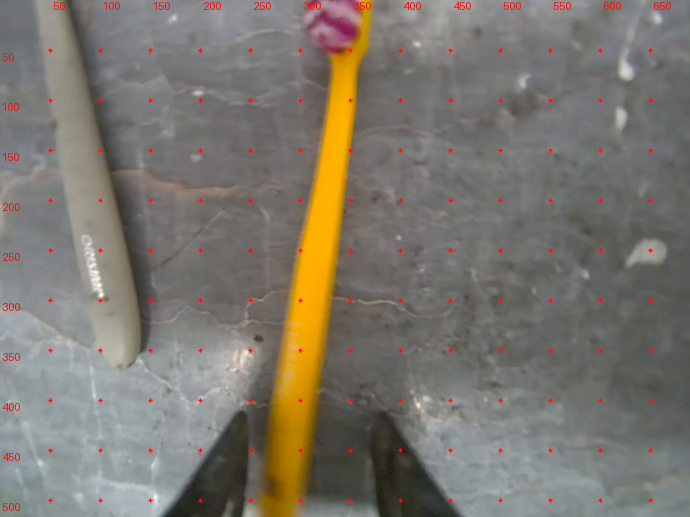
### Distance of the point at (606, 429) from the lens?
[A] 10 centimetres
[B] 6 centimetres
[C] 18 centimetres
A

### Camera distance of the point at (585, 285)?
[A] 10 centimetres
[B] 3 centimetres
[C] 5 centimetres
A

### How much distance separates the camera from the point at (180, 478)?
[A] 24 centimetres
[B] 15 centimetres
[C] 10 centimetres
C

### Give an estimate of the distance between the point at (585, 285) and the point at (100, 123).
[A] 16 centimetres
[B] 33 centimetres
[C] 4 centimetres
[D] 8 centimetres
A

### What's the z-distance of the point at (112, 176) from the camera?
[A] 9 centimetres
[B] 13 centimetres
A

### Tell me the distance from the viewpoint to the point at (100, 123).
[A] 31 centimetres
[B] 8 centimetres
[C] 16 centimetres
B

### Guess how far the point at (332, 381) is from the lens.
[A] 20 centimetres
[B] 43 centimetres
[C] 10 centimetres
C

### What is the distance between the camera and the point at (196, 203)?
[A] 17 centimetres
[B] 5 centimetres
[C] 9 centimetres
C

